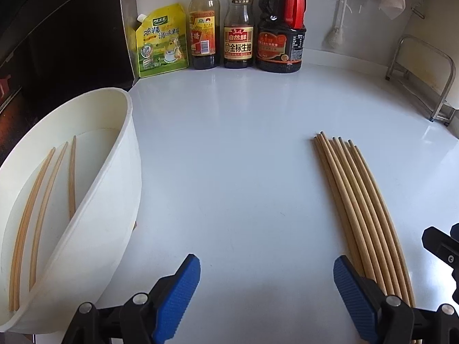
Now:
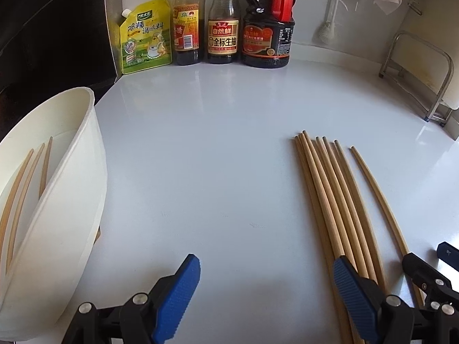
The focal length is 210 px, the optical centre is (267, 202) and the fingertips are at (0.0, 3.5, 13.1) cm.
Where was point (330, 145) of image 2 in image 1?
[345, 144]
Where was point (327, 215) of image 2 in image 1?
[349, 210]
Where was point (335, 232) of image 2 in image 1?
[357, 226]
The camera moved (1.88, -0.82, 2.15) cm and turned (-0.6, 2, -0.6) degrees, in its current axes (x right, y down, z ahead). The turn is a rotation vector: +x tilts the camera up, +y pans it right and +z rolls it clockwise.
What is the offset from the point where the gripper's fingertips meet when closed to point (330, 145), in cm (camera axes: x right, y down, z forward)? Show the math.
Same point in image 1: (345, 144)
Lens distortion: small
Without the rotation = (345, 144) rotated by (0.6, -2, 0.6) degrees = (338, 143)
Disparity in x = 338 - 330 = 8 px, too small to triangulate
Depth ~ 22.7 cm
Right of the camera ~ 7.2 cm
Down from the camera ~ -6.6 cm
Offset = (right, down, depth) - fingertips = (7.2, -6.6, 22.7) - (0.0, 3.5, 13.1) = (7.2, -10.1, 9.6) cm
Between the fingers? no
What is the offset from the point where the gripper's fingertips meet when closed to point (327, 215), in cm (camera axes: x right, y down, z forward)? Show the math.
Same point in image 1: (349, 210)
Lens distortion: too large to triangulate
Depth ~ 16.2 cm
Right of the camera ~ 4.8 cm
Down from the camera ~ 1.0 cm
Offset = (right, down, depth) - fingertips = (4.8, 1.0, 16.2) - (0.0, 3.5, 13.1) = (4.8, -2.5, 3.1) cm
Between the fingers? no
